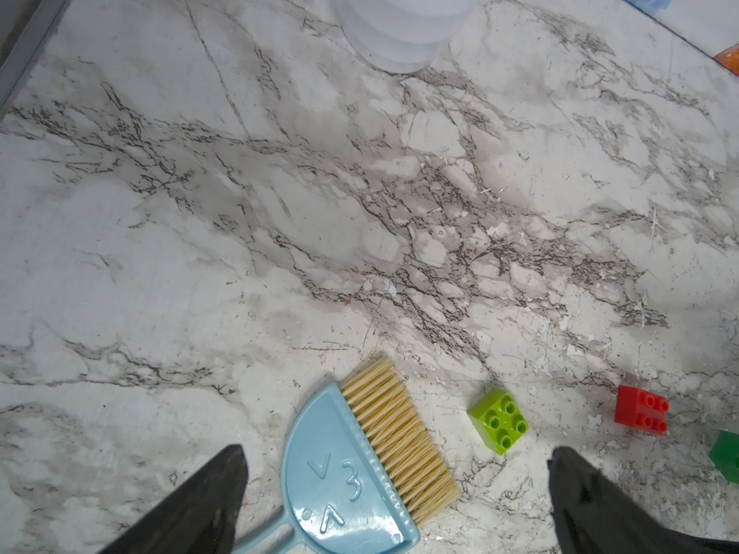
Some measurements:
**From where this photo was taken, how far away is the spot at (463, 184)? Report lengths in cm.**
Around 26.7 cm.

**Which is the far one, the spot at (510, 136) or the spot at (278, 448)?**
The spot at (510, 136).

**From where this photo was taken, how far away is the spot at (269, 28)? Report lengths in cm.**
Around 25.7 cm.

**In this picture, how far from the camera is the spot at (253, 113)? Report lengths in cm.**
Around 24.6 cm.

